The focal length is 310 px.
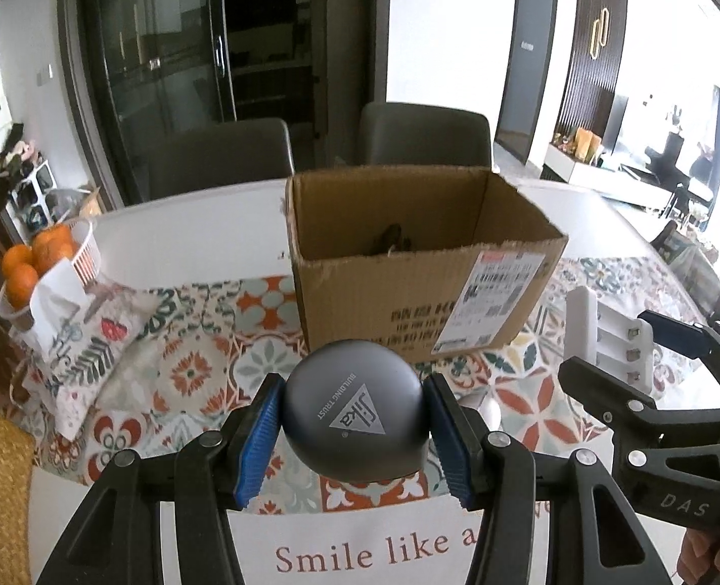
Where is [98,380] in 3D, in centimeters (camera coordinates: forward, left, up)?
(25.7, 30.6, -10.0)

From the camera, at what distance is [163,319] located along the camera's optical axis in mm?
357

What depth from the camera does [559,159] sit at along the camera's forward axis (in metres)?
2.092

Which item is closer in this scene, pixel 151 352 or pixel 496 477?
pixel 496 477

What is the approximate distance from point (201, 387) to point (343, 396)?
262mm

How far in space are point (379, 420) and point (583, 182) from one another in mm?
2907

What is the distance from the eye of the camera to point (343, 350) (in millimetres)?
111

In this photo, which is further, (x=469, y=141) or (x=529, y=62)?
(x=529, y=62)

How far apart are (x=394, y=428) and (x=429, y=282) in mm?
143

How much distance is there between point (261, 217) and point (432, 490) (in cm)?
48.3

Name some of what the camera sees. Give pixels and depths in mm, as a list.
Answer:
- open cardboard box [418,257]: 205 mm
- round dark grey case [355,413]: 99 mm
- printed fabric bag [90,343]: 260 mm

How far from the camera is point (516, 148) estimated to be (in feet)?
10.050

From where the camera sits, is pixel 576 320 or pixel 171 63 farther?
pixel 171 63

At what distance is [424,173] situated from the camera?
318 mm

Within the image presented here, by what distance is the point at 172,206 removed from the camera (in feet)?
1.836

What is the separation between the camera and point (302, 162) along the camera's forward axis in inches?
91.60

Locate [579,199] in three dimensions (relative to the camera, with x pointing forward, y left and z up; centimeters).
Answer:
(64.2, -57.5, 24.7)

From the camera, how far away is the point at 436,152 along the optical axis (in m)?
0.775
